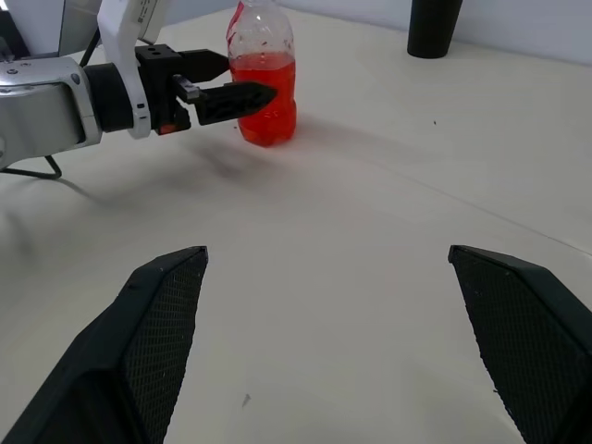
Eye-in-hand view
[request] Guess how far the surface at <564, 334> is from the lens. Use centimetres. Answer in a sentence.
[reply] In this image, the depth of the surface at <564, 334> is roughly 6.1 cm.
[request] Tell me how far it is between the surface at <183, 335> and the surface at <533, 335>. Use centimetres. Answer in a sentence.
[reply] Taking depth into account, the surface at <183, 335> and the surface at <533, 335> are 7.3 cm apart.
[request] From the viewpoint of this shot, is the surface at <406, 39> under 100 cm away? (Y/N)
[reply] Y
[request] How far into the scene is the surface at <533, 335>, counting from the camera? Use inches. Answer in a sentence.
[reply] The distance between the lens and the surface at <533, 335> is 2.7 in.
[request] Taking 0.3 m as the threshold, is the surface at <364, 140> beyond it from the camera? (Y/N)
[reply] Y
